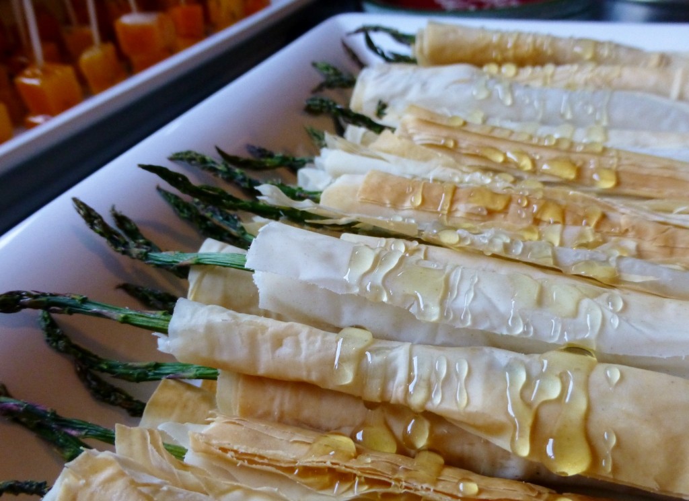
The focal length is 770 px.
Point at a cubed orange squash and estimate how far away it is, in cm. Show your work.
Position in the image: (49, 88)
Edge pixels: (15, 84), (81, 90)
Size in pixels = sqrt((81 - 15)^2 + (90 - 84)^2) = 66 px
Real size ≈ 3.0 cm
Distance = focal length * real size / size in pixels = 770 * 3.0 / 66 = 35.0 cm
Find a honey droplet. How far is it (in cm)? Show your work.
Position in the image: (349, 353)
Edge pixels: (338, 384), (358, 328)
Size in pixels = sqrt((358 - 338)^2 + (384 - 328)^2) = 59 px
Real size ≈ 1.5 cm
Distance = focal length * real size / size in pixels = 770 * 1.5 / 59 = 19.6 cm
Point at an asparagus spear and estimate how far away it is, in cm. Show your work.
Position in the image: (231, 200)
Edge pixels: (140, 167), (348, 227)
Size in pixels = sqrt((348 - 140)^2 + (227 - 167)^2) = 216 px
Real size ≈ 6.9 cm
Distance = focal length * real size / size in pixels = 770 * 6.9 / 216 = 24.6 cm
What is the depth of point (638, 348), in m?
0.191
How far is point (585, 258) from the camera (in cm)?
21.1
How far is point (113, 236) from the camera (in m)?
0.232
